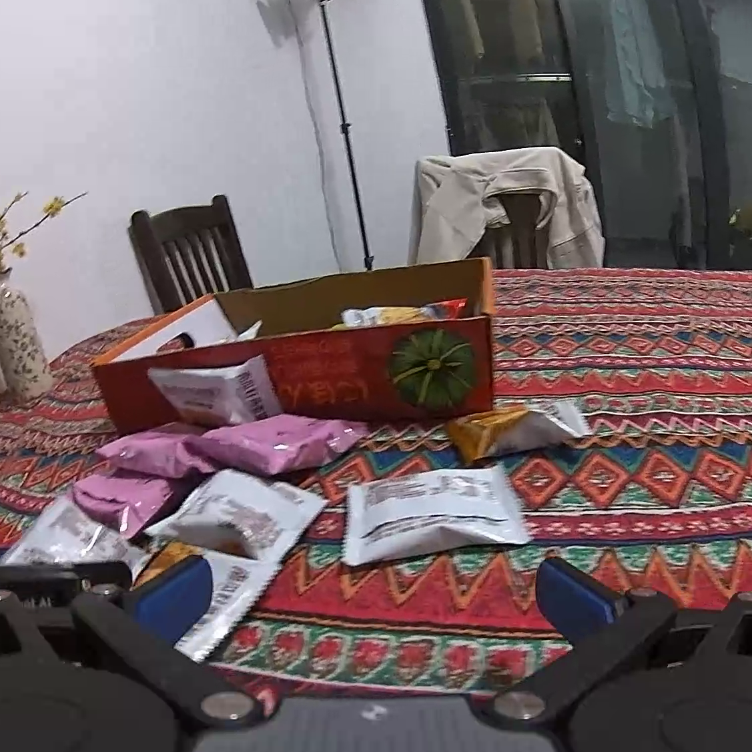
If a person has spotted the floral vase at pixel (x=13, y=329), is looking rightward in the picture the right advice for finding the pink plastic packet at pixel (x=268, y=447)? yes
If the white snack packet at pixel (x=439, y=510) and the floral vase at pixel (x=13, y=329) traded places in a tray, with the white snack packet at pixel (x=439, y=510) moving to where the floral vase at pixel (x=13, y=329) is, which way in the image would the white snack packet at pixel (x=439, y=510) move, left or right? left
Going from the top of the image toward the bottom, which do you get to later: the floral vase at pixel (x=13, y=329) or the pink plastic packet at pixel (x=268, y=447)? the pink plastic packet
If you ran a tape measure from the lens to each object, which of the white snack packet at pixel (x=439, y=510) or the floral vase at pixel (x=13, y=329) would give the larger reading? the floral vase
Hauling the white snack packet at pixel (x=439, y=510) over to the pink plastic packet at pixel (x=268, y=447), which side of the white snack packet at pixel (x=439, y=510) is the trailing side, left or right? right
